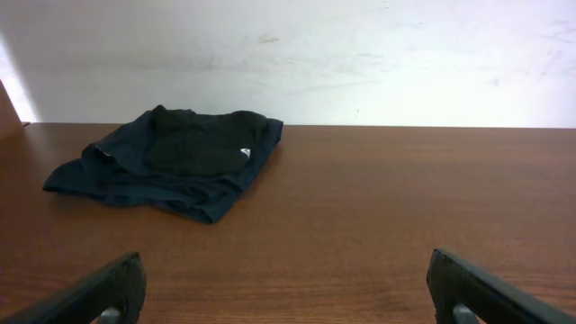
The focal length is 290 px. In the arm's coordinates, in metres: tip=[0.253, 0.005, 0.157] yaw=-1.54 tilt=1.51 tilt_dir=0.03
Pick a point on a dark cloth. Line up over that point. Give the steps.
Dark cloth: at (201, 142)
Spot straight below the gripper: below the image
Error right in the image ≈ -0.129 m
Error up in the image ≈ 0.325 m
Image right, in the arm's axes = (cos(yaw), sin(yaw)) = (cos(-1.54), sin(-1.54)) = (0.031, -1.000)
Image up, in the arm's axes = (-sin(yaw), cos(yaw)) = (1.000, 0.031)
Move = error right × image right + error up × image up = -0.129 × (0.031, -1.000) + 0.325 × (1.000, 0.031) = (0.321, 0.139) m
Target = tip + move = (0.253, 0.005) + (0.321, 0.139) = (0.574, 0.144) m
Length of the move = √(0.321² + 0.139²) = 0.350 m
Lined up before moving (within 0.02 m)? 0.350 ≥ 0.02, so no
